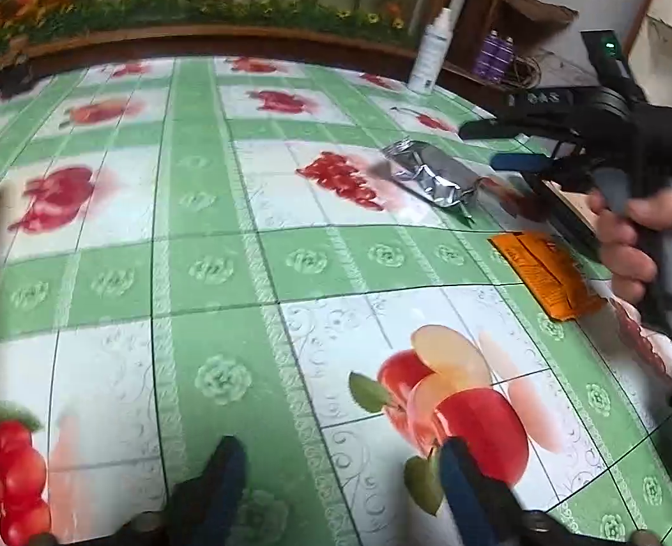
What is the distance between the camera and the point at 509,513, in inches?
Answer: About 2.8 in from the camera.
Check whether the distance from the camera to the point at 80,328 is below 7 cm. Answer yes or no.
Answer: No
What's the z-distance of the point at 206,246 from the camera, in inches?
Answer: The camera is 8.3 in from the point at 206,246.
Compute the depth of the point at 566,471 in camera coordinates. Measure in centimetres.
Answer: The point at 566,471 sits about 14.8 cm away.
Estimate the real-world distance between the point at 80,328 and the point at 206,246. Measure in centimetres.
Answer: Estimated: 8.3 cm.
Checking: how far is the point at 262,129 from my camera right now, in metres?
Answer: The camera is 0.352 m from the point at 262,129.
